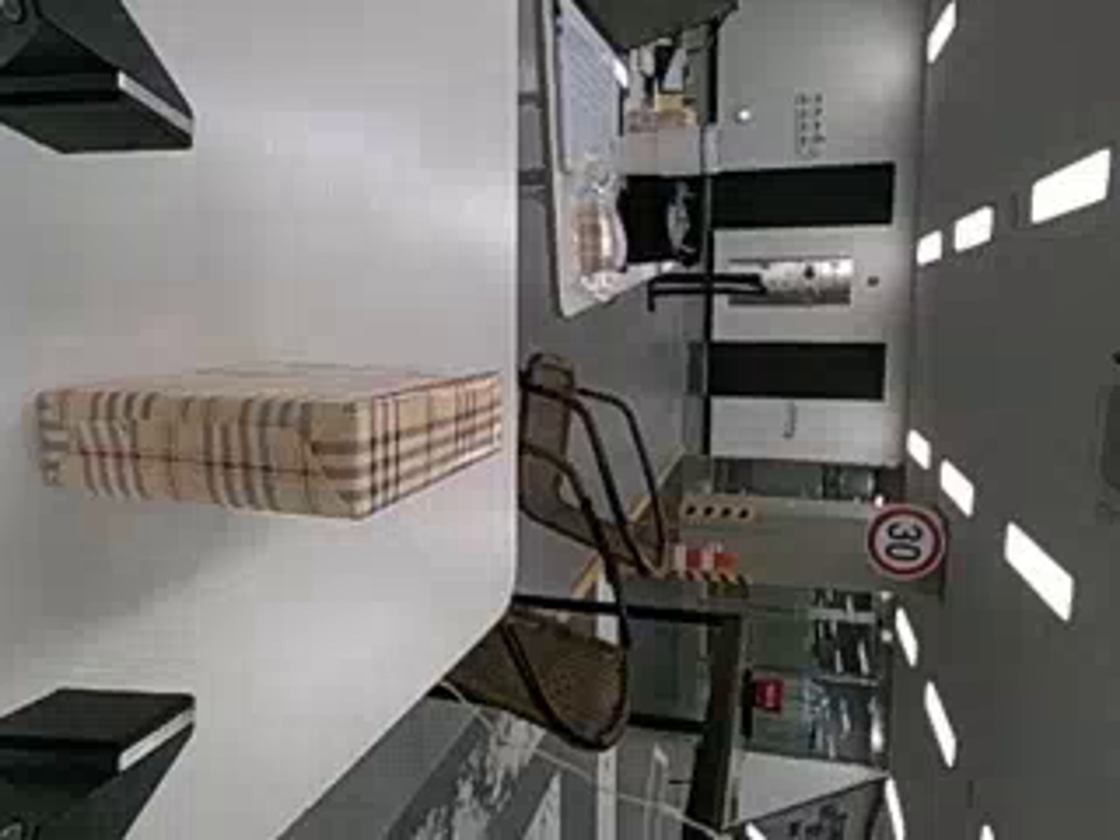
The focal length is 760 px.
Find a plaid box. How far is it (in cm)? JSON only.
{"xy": [281, 439], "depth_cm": 19.0}
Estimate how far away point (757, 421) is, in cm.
1036.0
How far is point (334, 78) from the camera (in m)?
0.35
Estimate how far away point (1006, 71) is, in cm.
606.3
